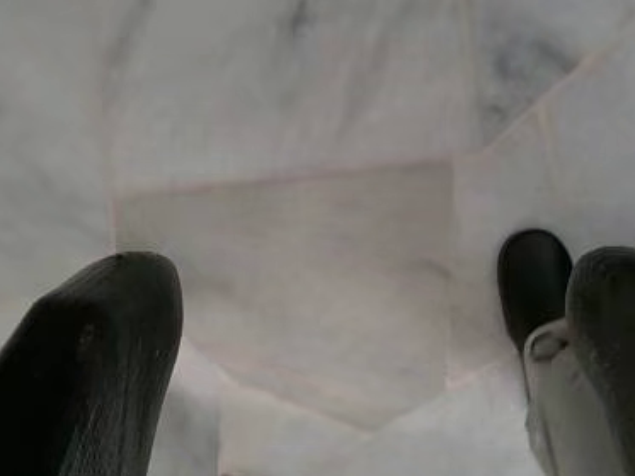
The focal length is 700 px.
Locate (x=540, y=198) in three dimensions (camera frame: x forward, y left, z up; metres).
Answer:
(0.651, -0.211, 0.038)

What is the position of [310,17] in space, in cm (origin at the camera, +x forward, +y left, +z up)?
(68.1, 0.7, 22.0)

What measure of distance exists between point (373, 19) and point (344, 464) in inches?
17.52

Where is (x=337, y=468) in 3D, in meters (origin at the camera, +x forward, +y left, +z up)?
(0.697, -0.020, -0.232)

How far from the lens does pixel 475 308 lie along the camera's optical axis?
66.6cm

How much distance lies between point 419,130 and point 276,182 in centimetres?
15.1

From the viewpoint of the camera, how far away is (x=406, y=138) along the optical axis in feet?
2.195

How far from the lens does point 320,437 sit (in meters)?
0.699

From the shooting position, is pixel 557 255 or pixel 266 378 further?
pixel 266 378

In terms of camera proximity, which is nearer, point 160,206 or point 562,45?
point 562,45

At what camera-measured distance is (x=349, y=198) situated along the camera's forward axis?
681 millimetres

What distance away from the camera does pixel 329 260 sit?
27.08 inches

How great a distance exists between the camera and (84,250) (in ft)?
2.424

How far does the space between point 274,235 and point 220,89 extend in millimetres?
159

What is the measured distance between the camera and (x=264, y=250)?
0.699 meters

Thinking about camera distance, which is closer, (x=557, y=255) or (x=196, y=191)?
(x=557, y=255)

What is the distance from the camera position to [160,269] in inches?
3.86

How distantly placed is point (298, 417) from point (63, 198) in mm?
343

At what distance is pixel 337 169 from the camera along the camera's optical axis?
682mm

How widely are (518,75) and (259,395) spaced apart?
40.7 centimetres

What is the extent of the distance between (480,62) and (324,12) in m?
0.162
